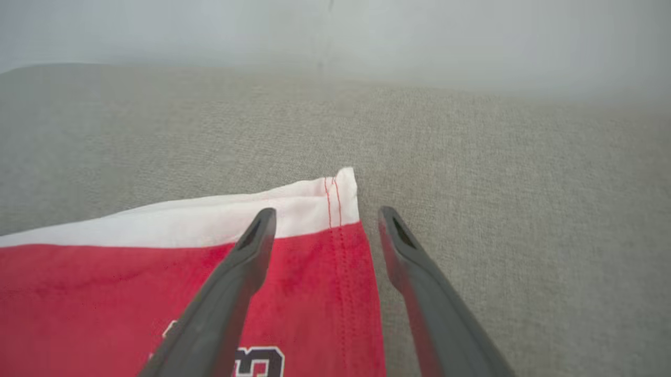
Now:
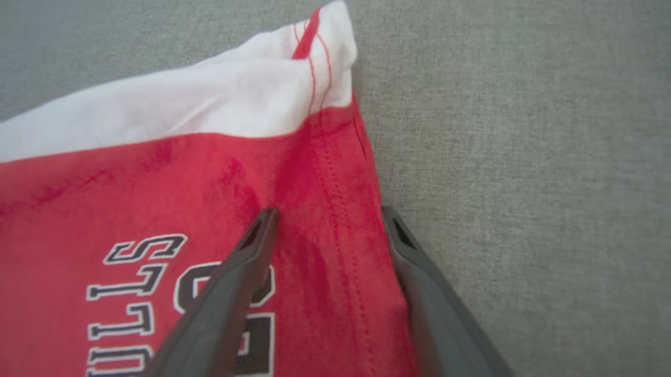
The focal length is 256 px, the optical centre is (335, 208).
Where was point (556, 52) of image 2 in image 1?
[495, 222]
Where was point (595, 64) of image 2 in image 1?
[521, 233]
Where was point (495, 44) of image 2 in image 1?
[455, 210]
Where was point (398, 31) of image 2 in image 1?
[392, 189]
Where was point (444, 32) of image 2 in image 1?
[423, 196]
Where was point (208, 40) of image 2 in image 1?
[258, 167]
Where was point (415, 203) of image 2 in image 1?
[395, 318]
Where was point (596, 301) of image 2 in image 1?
out of view
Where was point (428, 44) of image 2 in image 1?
[411, 203]
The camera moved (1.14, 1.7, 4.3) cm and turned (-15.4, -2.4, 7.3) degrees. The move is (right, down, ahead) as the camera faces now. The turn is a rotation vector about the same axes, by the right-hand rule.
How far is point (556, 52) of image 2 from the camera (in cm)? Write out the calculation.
In image 1: (495, 222)
Lens distortion: too large to triangulate
Depth by eye ≈ 9.1 cm
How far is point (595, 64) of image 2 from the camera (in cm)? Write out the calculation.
In image 1: (521, 233)
Lens distortion: too large to triangulate
Depth by eye ≈ 8.7 cm
